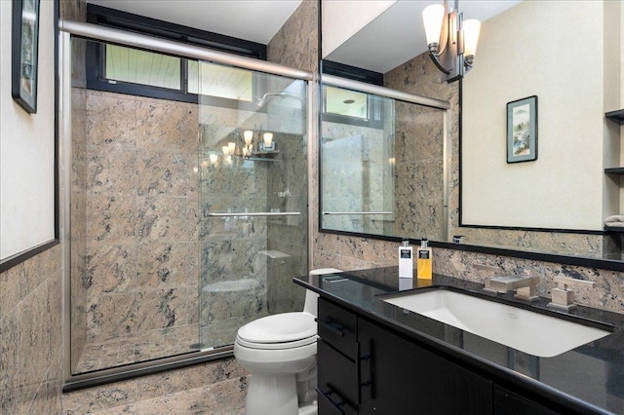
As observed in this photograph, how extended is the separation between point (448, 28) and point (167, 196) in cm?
256

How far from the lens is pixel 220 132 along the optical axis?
2375 mm

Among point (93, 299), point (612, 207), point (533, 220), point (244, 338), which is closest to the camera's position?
point (612, 207)

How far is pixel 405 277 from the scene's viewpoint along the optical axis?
1400mm

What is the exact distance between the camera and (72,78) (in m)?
2.11

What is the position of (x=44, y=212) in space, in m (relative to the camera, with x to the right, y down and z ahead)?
(-1.17, 0.02, 1.49)

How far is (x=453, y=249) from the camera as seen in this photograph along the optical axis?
1402mm

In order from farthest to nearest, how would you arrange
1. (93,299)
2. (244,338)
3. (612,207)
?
(93,299)
(244,338)
(612,207)

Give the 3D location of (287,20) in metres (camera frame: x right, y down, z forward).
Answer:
(-0.21, -1.60, 2.92)

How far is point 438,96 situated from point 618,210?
81 cm

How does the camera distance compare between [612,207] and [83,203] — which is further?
[83,203]

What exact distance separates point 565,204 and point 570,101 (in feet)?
1.09

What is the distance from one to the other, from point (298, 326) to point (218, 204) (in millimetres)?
1020

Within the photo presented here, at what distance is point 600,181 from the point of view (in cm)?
102

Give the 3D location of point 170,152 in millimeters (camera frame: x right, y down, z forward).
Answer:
(-1278, -496, 3072)

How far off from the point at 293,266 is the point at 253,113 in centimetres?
120

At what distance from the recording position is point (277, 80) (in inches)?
100

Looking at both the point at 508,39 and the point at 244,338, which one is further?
the point at 244,338

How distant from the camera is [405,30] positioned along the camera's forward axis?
1722 mm

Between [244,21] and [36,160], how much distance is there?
2220 millimetres

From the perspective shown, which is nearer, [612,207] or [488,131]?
[612,207]

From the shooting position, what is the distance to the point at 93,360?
7.60 feet

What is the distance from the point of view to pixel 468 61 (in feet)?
4.59
